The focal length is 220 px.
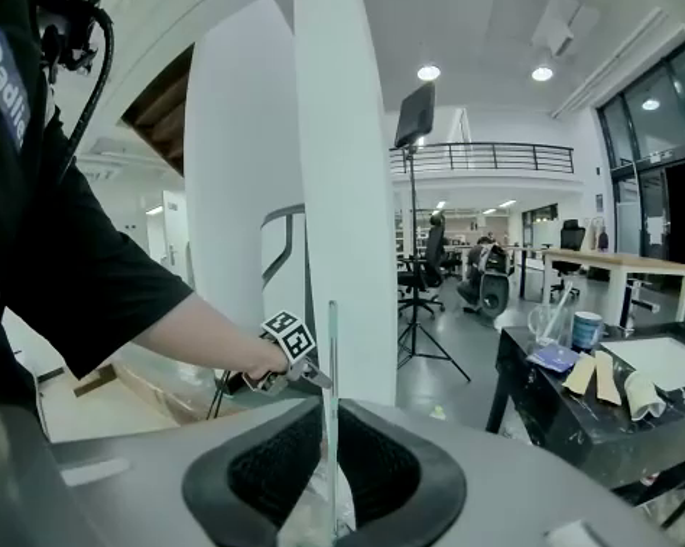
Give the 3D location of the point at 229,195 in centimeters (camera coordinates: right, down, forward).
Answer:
(-68.3, -48.5, 120.7)

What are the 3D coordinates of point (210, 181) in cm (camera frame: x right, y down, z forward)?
(-73.0, -53.0, 106.6)

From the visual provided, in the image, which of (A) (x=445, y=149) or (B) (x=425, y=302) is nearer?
(B) (x=425, y=302)

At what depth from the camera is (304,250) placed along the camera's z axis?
1.05 m

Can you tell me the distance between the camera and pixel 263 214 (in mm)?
1525

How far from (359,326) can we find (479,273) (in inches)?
88.88

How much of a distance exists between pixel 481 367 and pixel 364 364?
4.002ft

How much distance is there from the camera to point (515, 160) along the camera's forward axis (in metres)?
4.79

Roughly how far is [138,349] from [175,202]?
7.975ft

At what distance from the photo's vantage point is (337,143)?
503 mm

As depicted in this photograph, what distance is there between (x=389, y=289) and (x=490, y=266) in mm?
2230

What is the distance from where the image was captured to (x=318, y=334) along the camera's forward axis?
594 millimetres

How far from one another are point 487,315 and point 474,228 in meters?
4.63

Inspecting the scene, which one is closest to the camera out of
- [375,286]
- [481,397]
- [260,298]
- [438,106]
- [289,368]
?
[289,368]

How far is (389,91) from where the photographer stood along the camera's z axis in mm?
4676

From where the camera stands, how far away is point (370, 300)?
1.756ft

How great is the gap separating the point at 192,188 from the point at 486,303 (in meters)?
2.73

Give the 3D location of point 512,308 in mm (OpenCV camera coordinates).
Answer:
(2203, 411, 2422)

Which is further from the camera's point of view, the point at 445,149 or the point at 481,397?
the point at 445,149

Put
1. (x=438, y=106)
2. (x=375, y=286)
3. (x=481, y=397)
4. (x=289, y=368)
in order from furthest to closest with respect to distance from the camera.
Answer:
(x=438, y=106) → (x=481, y=397) → (x=375, y=286) → (x=289, y=368)

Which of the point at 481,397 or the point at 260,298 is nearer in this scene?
the point at 481,397

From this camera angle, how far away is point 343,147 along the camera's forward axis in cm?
50.1

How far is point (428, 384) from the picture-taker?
118.9 cm
